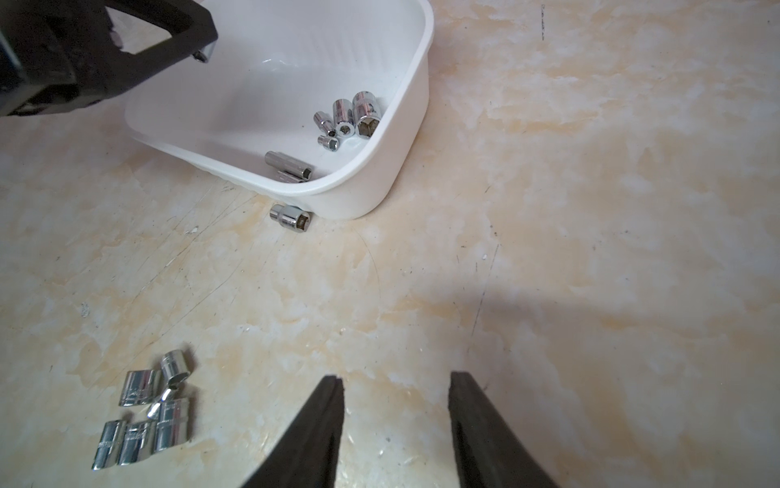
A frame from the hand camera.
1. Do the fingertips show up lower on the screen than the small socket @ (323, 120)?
yes
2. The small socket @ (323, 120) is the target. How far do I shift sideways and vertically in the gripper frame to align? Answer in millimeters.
left by 62 millimeters, up by 68 millimeters
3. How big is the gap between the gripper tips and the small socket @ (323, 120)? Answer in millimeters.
218 millimeters
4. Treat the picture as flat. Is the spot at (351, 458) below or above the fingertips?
below
